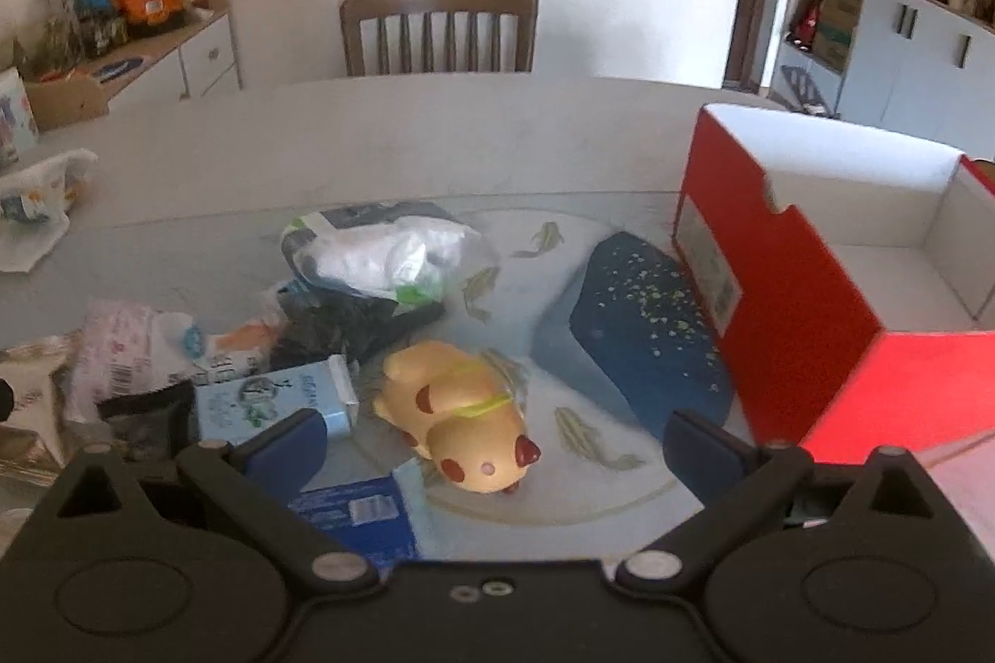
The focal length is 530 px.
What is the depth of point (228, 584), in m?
0.048
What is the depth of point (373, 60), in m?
1.184
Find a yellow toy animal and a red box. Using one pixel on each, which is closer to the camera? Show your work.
Yellow toy animal: at (448, 402), depth ≈ 21.6 cm
Red box: at (873, 321), depth ≈ 16.3 cm
Depths: 16.3 < 21.6
Closer to the camera: red box
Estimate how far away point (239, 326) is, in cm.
30.5
